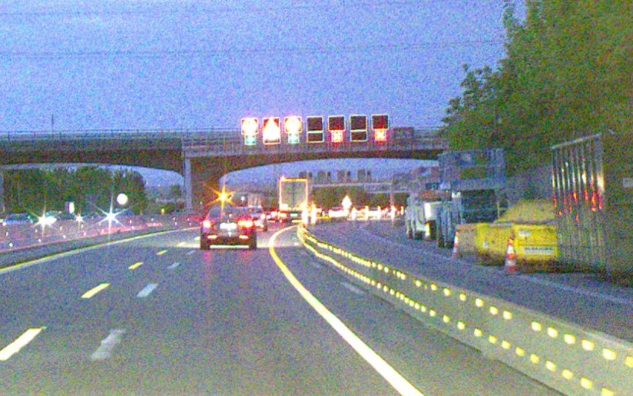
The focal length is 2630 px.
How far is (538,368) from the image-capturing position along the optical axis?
23.4 meters

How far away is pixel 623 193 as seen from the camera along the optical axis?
154 feet

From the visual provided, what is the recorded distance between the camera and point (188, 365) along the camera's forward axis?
24149mm

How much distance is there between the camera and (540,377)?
22.4m

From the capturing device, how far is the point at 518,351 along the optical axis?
24828 millimetres

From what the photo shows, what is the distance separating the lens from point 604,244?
49.3 meters

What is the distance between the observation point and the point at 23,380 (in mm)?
21936
